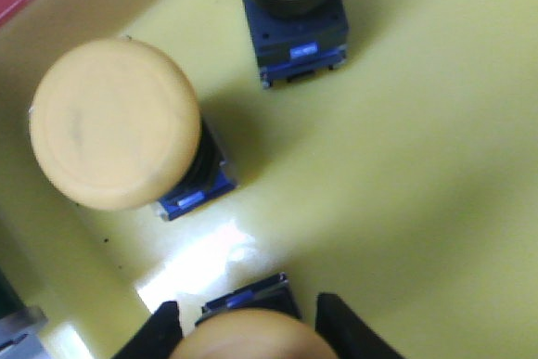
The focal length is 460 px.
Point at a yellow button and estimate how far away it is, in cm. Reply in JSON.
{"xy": [114, 118], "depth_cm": 10.0}
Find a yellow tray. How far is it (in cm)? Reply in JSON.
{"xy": [390, 169], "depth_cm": 16.6}
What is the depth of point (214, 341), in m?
0.087
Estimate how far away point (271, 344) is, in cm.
8.4
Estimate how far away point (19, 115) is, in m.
0.179
